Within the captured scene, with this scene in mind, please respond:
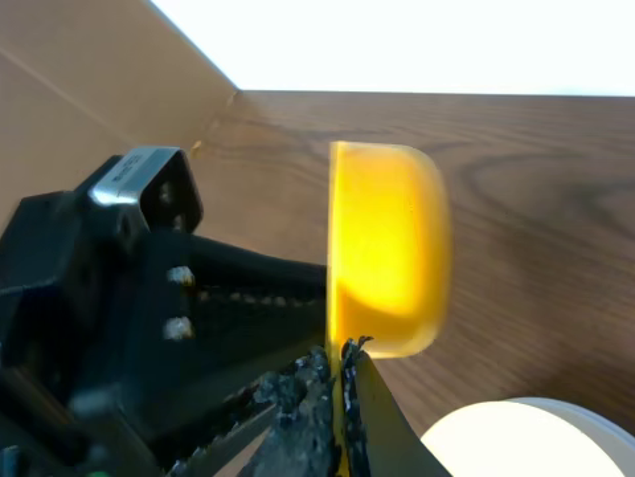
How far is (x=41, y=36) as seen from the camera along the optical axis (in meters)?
0.675

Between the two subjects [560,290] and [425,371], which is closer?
[560,290]

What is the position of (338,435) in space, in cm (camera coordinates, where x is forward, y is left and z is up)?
(6.7, -0.3, -3.1)

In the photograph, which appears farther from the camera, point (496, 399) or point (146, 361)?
point (496, 399)

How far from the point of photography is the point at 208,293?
14.4 centimetres

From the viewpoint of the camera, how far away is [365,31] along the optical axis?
1.631 feet

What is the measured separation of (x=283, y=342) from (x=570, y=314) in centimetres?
27.1

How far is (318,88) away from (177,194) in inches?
21.88

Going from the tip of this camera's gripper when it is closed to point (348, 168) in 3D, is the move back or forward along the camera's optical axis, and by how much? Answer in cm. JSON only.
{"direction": "forward", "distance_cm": 1.8}

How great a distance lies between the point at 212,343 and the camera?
4.62 inches

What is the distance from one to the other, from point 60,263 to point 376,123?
502 millimetres

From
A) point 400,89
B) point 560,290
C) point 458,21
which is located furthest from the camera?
point 400,89

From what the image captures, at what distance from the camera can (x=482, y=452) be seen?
25.2cm

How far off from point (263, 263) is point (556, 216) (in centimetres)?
30.0

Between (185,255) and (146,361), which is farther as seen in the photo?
(185,255)

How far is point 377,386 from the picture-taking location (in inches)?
3.00

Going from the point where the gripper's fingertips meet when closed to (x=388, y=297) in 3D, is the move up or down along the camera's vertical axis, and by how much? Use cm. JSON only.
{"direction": "up", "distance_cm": 2.0}

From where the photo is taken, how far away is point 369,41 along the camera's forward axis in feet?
1.678

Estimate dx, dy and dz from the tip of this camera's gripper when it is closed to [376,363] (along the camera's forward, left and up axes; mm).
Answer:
(291, -52, -78)

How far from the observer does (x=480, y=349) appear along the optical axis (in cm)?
33.7

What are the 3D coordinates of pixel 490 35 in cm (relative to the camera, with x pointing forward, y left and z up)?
(39.5, -16.1, 19.0)

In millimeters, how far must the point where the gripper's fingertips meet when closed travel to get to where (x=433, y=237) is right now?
46

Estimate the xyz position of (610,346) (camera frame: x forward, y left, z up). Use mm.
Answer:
(285, -198, -73)

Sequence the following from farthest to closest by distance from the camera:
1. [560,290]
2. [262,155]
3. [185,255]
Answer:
[262,155]
[560,290]
[185,255]

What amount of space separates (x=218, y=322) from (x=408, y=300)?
0.195 ft

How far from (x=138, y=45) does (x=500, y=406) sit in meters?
0.799

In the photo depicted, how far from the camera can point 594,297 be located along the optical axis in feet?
1.002
